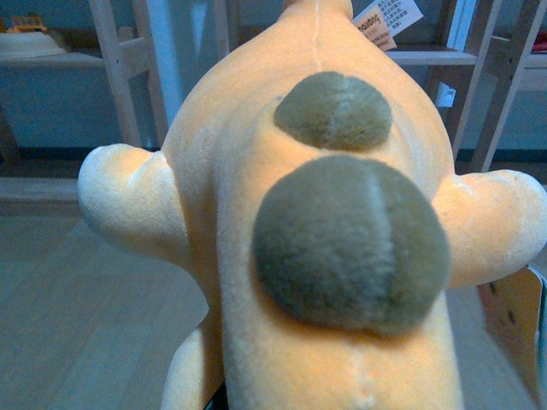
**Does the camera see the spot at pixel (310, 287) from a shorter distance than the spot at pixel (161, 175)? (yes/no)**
yes

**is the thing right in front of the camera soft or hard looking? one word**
soft

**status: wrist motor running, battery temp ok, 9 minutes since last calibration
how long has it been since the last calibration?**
9 minutes

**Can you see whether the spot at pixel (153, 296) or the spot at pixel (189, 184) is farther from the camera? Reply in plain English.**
That's the spot at pixel (153, 296).

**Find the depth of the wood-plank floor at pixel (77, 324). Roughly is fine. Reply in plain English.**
It's about 75 centimetres away.

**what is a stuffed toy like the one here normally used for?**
it's for cuddling or playing with.

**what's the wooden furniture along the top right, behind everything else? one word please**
shelf

